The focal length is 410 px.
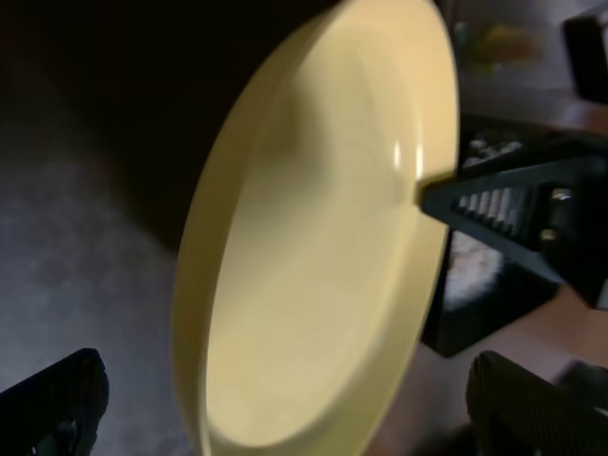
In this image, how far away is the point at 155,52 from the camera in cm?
17.8

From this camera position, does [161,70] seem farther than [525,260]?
No

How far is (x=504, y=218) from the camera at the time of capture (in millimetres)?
206

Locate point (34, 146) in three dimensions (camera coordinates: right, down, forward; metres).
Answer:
(-0.106, -0.032, 0.155)

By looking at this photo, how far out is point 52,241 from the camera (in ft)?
0.546

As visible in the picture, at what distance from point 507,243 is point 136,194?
17.9 centimetres

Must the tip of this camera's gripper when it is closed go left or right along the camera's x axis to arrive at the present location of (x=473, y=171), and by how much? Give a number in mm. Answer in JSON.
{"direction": "right", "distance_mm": 91}

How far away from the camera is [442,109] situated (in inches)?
7.84

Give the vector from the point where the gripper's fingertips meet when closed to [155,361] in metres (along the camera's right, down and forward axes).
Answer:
(-0.072, 0.036, 0.116)

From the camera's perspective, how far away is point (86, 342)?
185 millimetres

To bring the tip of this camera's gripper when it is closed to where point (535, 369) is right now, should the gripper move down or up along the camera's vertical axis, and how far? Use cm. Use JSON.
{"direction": "down", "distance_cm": 17.9}

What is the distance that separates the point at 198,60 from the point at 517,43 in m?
0.285

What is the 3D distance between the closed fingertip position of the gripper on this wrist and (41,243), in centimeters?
12.7

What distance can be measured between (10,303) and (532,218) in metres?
0.235

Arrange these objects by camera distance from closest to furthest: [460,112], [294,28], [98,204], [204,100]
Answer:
1. [98,204]
2. [204,100]
3. [294,28]
4. [460,112]

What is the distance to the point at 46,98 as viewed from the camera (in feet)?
0.507

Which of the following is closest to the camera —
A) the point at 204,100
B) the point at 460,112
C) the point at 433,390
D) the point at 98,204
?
the point at 98,204

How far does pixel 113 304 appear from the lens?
189 millimetres

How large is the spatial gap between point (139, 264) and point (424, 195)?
0.478ft

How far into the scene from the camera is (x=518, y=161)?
201mm

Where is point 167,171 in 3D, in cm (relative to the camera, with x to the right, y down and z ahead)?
(-6.5, -2.7, 19.4)

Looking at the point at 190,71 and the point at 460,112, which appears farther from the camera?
the point at 460,112

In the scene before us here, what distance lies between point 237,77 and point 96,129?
0.074 m

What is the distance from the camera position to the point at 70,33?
0.509ft

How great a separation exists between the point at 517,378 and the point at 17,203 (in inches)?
6.91

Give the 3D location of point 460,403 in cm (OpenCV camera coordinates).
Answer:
(17.9, 20.2, 48.1)
